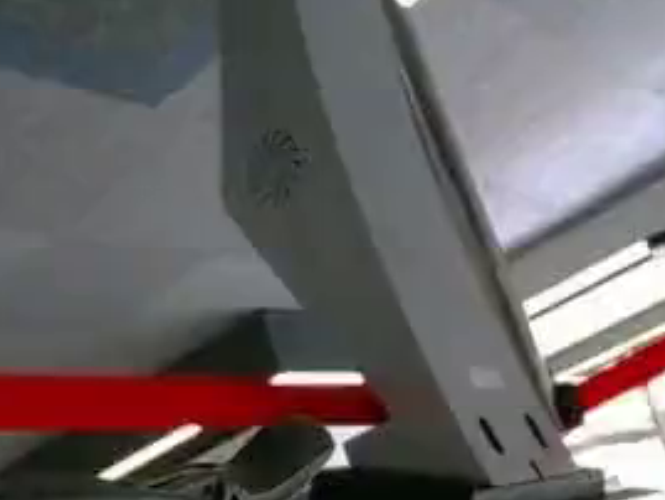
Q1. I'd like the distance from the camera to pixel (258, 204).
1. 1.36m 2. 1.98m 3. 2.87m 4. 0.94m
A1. 1

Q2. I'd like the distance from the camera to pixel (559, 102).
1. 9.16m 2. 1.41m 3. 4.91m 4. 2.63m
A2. 4

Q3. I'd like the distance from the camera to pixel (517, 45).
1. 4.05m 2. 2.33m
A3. 2

